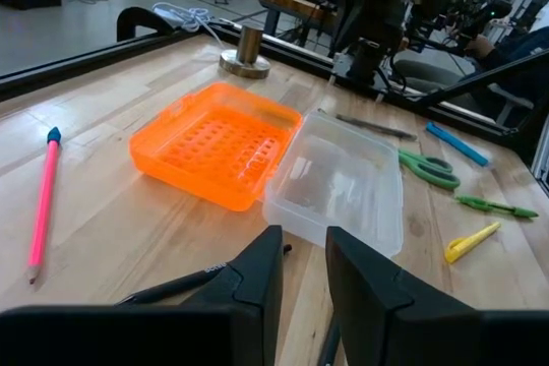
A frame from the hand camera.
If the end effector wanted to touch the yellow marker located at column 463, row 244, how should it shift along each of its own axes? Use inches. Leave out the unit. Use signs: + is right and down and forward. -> 7.6, 5.1, 8.8
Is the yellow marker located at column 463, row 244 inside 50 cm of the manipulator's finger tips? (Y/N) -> Y
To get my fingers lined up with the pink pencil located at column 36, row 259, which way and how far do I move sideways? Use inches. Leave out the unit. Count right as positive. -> -6.9
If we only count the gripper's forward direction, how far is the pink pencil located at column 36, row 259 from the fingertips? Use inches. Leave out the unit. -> 3.6
